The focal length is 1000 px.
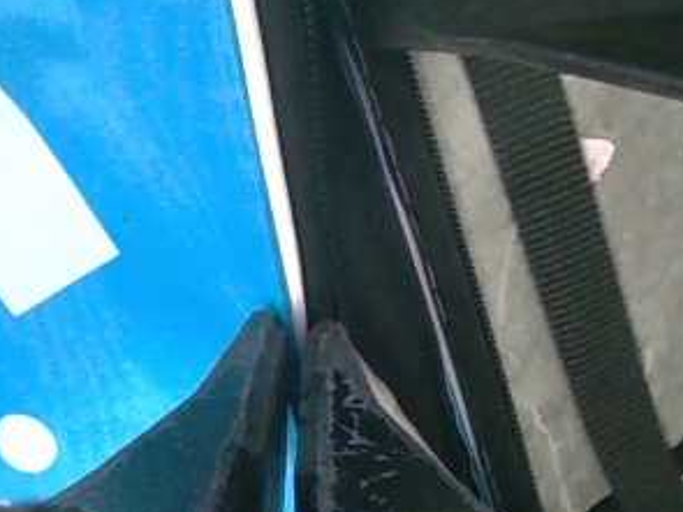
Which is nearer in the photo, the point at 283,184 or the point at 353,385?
the point at 353,385

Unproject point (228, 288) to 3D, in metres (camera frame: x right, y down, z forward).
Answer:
(-0.021, 0.006, 0.183)

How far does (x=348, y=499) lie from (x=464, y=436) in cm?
15.2

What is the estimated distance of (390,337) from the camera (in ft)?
0.72

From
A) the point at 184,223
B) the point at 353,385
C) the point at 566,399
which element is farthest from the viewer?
the point at 566,399

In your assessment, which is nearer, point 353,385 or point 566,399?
point 353,385

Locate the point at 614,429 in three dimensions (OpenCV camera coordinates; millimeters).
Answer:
(64, 41, 236)

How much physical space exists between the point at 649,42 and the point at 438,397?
0.362 ft

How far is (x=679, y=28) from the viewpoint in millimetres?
133

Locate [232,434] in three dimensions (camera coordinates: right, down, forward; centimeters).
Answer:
(-1.0, 1.7, 9.7)

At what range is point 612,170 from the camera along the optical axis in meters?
0.21

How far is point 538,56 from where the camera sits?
0.479 ft

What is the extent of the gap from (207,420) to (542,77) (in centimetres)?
12.9

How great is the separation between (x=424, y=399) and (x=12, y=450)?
0.289 ft

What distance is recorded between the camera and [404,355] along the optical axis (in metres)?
0.22

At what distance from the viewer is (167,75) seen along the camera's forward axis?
0.564ft

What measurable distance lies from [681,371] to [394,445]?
157 millimetres

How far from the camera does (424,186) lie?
8.19 inches

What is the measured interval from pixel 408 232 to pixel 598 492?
84mm

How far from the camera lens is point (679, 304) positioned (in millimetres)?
228

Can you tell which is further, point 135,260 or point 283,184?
point 135,260

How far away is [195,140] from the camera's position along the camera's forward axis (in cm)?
17.4

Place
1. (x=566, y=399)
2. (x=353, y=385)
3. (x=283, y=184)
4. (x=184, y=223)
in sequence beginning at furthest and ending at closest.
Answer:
(x=566, y=399) → (x=184, y=223) → (x=283, y=184) → (x=353, y=385)
